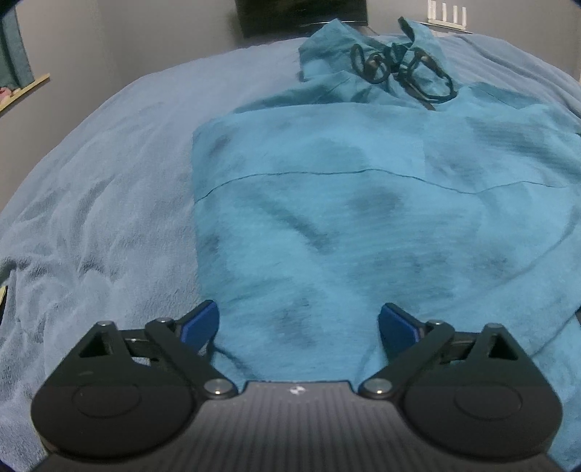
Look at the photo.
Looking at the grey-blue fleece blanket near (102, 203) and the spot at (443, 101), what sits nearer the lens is the grey-blue fleece blanket near (102, 203).
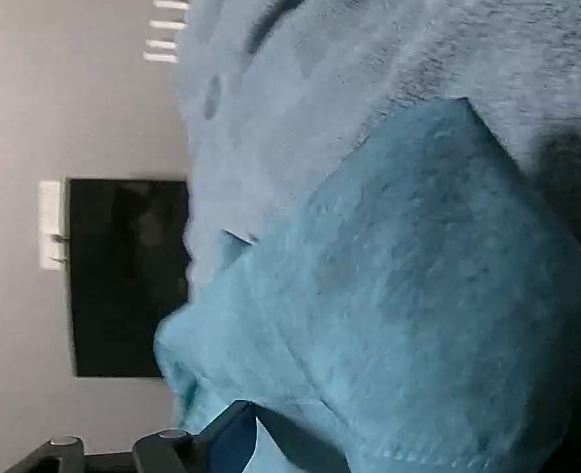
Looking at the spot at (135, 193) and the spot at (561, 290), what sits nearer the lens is the spot at (561, 290).
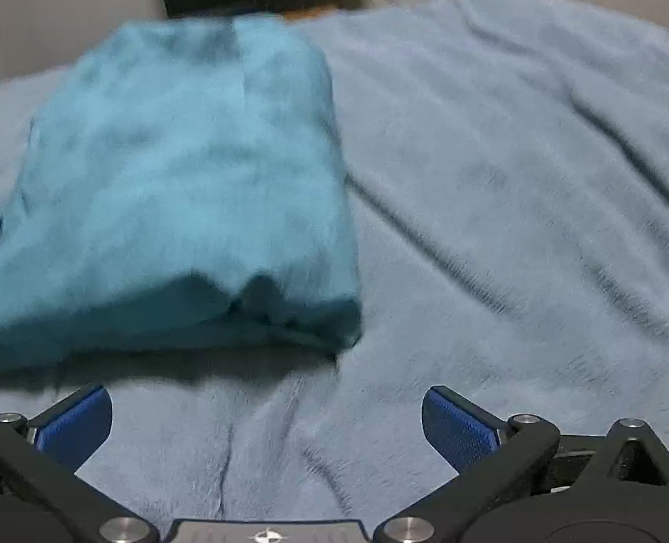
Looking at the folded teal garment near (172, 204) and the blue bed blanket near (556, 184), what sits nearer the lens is the folded teal garment.
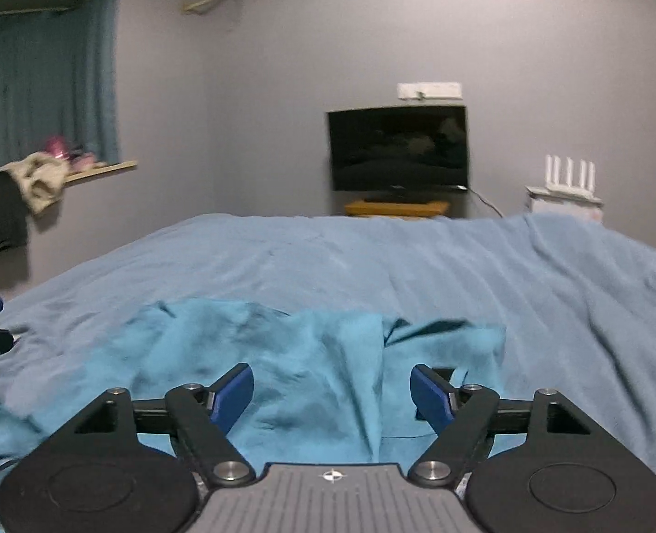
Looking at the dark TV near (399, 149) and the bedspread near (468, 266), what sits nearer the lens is the bedspread.
